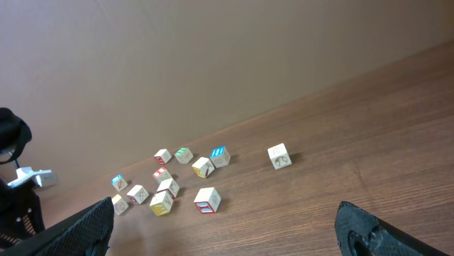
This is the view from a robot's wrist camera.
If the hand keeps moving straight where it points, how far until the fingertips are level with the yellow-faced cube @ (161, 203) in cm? 25.5
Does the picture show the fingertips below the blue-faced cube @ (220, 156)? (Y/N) Y.
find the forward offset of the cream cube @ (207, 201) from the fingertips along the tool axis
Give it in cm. 21.1
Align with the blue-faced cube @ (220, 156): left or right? left
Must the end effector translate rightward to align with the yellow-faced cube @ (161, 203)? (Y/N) N.
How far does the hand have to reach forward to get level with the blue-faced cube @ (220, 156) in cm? 33.4
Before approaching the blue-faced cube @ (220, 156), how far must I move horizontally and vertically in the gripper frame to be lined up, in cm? left: 1.2, then down: 18.0
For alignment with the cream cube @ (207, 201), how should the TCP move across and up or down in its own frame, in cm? left: 2.9, then down: 18.7
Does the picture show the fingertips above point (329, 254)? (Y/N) Y.
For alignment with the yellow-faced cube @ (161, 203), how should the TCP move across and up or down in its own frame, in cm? left: 11.9, then down: 23.1
